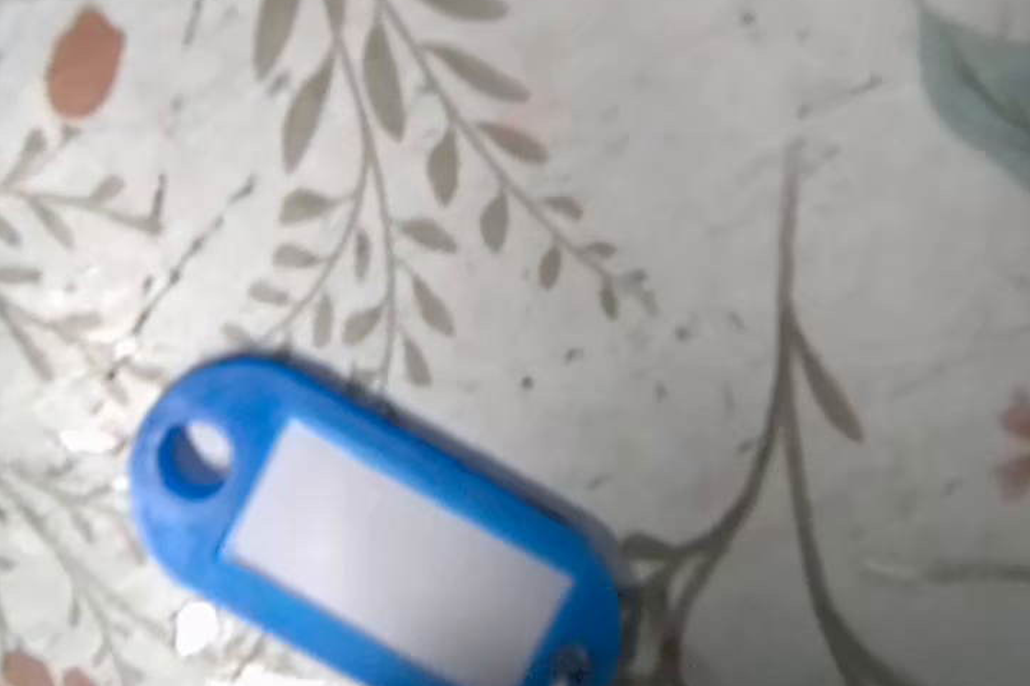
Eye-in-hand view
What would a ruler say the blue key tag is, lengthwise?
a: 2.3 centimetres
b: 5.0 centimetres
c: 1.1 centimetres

b

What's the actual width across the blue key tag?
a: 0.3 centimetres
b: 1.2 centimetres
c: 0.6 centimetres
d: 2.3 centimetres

d

